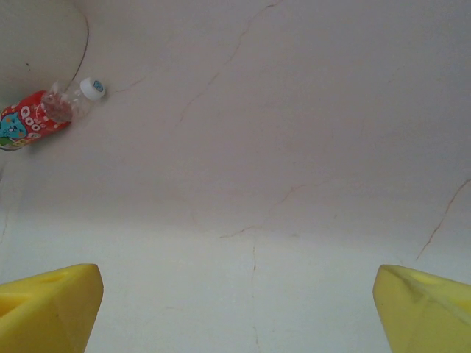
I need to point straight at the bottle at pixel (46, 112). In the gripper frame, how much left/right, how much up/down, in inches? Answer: 10.9 in left; 1.2 in down
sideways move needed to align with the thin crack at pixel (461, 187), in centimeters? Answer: 15.2 cm right
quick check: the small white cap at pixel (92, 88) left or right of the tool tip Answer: left
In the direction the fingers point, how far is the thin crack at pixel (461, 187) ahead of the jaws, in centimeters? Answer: 10.2 cm
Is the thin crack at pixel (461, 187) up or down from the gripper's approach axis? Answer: down
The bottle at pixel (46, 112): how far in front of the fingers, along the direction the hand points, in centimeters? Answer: 34.2 cm
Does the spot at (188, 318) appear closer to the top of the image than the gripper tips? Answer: no
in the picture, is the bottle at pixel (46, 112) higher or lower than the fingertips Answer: higher
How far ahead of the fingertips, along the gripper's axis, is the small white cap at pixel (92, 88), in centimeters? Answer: 34.5 cm
